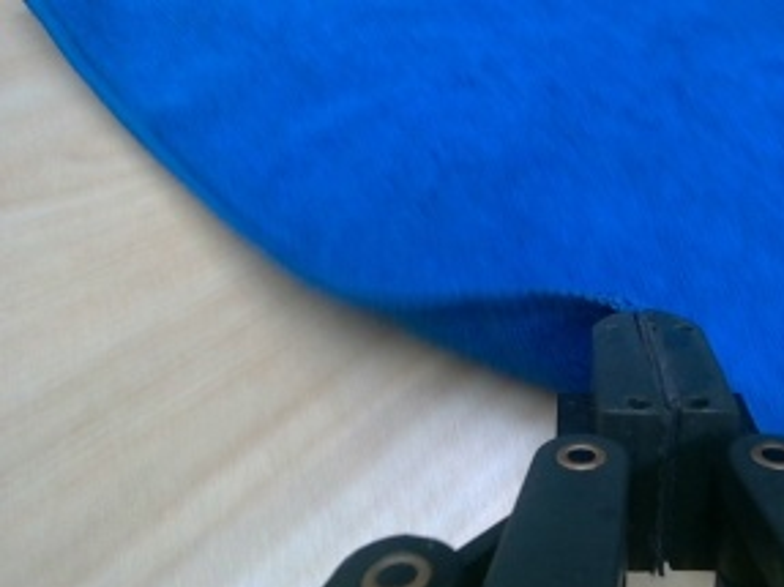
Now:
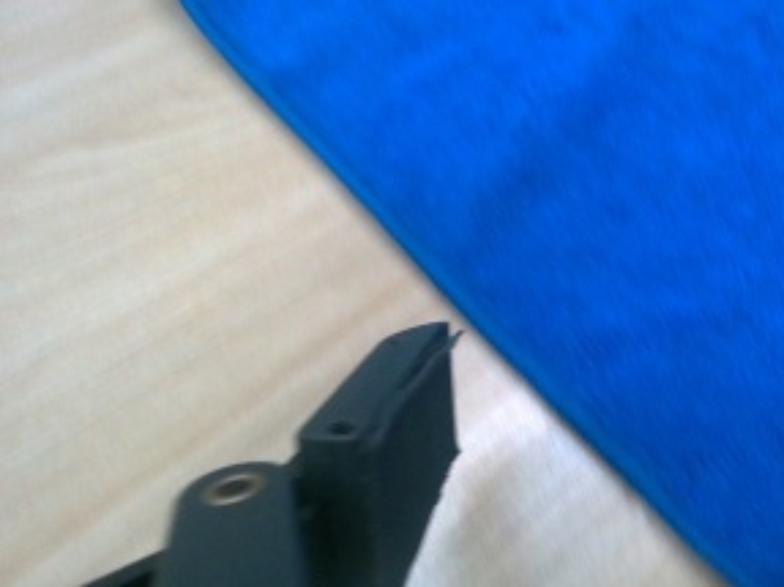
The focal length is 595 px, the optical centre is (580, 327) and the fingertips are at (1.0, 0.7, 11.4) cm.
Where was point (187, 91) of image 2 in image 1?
[77, 154]
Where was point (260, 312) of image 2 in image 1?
[166, 414]
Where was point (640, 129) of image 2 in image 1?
[555, 194]
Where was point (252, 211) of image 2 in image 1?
[156, 294]
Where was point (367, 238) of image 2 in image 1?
[290, 325]
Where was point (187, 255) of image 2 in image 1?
[75, 346]
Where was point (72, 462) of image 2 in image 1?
out of view
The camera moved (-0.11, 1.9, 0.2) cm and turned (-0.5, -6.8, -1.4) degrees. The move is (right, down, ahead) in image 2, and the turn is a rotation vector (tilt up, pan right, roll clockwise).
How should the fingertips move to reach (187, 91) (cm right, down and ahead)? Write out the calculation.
In image 1: (77, 154)
Lens distortion: small
With the camera's turn undone = (77, 154) rotated by (0.5, 6.8, 1.4) degrees = (190, 153)
Disparity in y = 153 - 91 = 62 px
Pixels from centre = 153 - 327 = -174 px
Depth = (focal length * move down - pixels from centre * move ahead) / disparity = (595 * 1.9 - (-174) * 0.2) / 62 = (1130.5 - (-34.8)) / 62 = 1165.3 / 62 = 18.8 cm
Right of the camera ~ -12.6 cm
Down from the camera ~ -7.5 cm
From the fingertips = (right, down, depth) - fingertips = (-12.6, -7.5, 18.8) - (1.0, 0.7, 11.4) = (-13.6, -8.2, 7.4) cm
Between the fingers? no
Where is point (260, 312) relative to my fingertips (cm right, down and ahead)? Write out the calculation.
In image 1: (166, 414)
Lens distortion: small
With the camera's turn undone = (166, 414) rotated by (0.5, 6.8, 1.4) degrees = (262, 394)
Disparity in y = 394 - 312 = 82 px
Pixels from centre = 394 - 327 = 67 px
Depth = (focal length * move down - pixels from centre * move ahead) / disparity = (595 * 1.9 - 67 * 0.2) / 82 = (1130.5 - 13.4) / 82 = 1117.1 / 82 = 13.6 cm
Right of the camera = (x - centre x) * depth / focal length = (260 - 580) * 13.6 / 595 = -7.3 cm
Down from the camera = (y - centre y) * depth / focal length = (312 - 327) * 13.6 / 595 = -0.3 cm
From the fingertips = (right, down, depth) - fingertips = (-7.3, -0.3, 13.6) - (1.0, 0.7, 11.4) = (-8.3, -1.0, 2.2) cm
Between the fingers? no
